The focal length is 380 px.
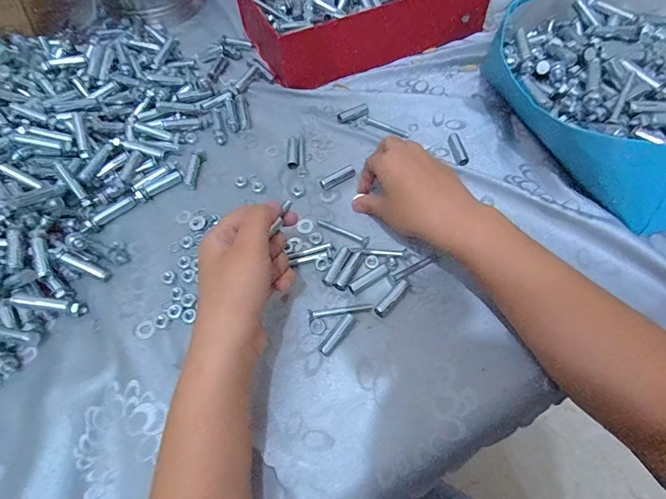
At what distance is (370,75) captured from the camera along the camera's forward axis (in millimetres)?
490

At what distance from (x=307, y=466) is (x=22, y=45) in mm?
586

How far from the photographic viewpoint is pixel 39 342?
322mm

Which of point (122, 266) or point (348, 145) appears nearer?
point (122, 266)

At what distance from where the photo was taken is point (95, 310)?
13.26 inches

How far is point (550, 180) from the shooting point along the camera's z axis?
38.7 centimetres

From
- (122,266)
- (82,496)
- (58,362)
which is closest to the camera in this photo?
(82,496)

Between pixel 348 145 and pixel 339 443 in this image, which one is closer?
pixel 339 443

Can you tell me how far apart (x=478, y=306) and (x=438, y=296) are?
0.034 metres

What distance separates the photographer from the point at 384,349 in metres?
0.312

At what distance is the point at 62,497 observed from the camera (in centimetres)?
26.4

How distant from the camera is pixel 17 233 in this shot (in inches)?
13.63

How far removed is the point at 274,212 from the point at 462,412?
20.5 centimetres

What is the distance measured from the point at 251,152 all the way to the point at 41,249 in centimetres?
22.4

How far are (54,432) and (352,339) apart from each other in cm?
23.9

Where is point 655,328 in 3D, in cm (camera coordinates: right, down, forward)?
(23.1, 5.7, 27.1)

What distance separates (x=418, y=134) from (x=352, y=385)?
29.2 centimetres

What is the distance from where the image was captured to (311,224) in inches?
14.84

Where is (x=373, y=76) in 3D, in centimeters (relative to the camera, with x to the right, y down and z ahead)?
(5.2, -22.4, 49.0)

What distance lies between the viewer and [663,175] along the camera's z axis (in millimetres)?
329

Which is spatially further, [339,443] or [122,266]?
[122,266]

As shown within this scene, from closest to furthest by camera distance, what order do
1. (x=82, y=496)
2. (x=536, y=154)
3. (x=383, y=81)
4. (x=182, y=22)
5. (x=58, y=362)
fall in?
(x=82, y=496) < (x=58, y=362) < (x=536, y=154) < (x=383, y=81) < (x=182, y=22)

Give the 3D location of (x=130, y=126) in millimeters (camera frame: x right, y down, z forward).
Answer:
(-231, -141, 432)
